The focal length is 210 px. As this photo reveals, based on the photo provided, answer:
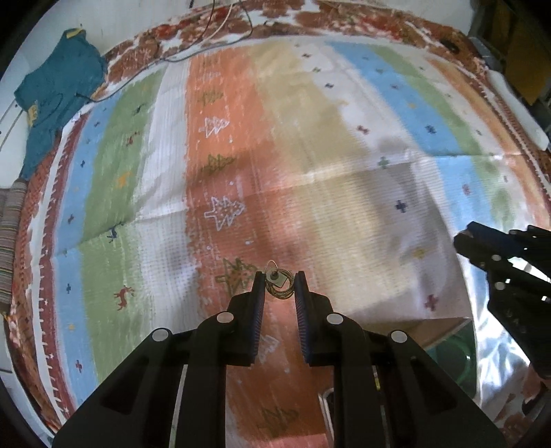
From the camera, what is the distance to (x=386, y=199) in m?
0.215

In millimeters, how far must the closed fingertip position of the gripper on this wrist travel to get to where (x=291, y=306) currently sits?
64

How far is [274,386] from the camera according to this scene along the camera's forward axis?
15.1 centimetres

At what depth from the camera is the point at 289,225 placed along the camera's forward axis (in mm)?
209

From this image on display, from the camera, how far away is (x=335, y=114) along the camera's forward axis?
10.08 inches

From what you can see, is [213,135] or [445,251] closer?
[445,251]

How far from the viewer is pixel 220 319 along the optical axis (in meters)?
0.074

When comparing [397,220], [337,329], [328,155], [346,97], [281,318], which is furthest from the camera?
[346,97]

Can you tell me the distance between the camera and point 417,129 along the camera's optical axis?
25.2 cm

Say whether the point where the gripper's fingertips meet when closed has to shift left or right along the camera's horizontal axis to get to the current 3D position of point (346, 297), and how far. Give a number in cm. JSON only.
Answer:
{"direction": "right", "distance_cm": 6.3}

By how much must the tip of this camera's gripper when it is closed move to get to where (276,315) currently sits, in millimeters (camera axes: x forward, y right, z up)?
(48, -2, -44)

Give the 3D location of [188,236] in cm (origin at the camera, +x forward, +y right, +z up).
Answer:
(20.2, -9.3, -1.0)

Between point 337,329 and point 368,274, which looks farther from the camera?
point 368,274

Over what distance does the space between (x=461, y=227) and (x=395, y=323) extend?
0.156 m

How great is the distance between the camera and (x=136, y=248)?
196mm

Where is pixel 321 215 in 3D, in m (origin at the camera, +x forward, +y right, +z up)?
(0.212, 0.043, 0.012)

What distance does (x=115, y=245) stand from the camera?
19.8 cm

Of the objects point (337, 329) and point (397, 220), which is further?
point (397, 220)

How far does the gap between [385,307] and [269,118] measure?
26.5 centimetres

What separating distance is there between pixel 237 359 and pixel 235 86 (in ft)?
1.171

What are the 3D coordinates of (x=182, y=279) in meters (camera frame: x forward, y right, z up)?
(0.187, -0.095, -0.051)

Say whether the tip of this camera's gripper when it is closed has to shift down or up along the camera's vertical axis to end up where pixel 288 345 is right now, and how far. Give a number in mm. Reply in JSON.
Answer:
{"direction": "down", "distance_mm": 71}

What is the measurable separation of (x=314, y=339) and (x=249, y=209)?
16.4cm

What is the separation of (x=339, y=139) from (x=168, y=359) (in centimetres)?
26.6

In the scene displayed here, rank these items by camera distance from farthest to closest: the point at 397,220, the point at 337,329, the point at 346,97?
the point at 346,97 > the point at 397,220 > the point at 337,329

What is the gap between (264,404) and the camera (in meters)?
0.142

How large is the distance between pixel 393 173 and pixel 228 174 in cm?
19.5
